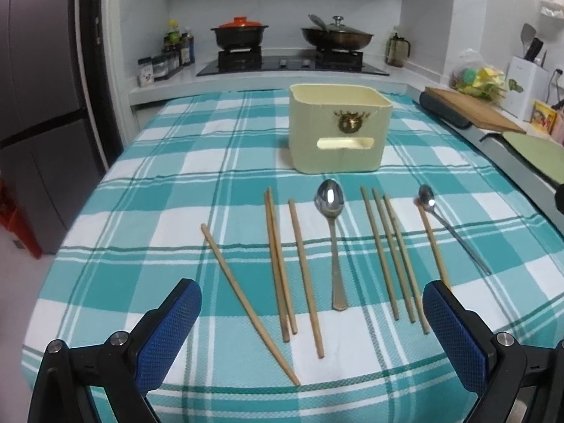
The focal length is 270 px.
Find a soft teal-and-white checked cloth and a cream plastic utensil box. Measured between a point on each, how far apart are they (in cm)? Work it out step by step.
Soft teal-and-white checked cloth: pixel (385, 396), depth ≈ 17.8 cm
Cream plastic utensil box: pixel (337, 124), depth ≈ 39.2 cm
Gap across the image ≈ 28.8 cm
Depth gap = 39.2 − 17.8 = 21.4 cm
Distance = √(gap across the image² + depth gap²) = √(28.8² + 21.4²) = 35.9 cm
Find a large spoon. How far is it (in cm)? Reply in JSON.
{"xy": [330, 196], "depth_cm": 36.7}
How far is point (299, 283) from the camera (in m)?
0.276
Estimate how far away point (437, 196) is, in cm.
41.5
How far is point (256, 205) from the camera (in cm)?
37.2
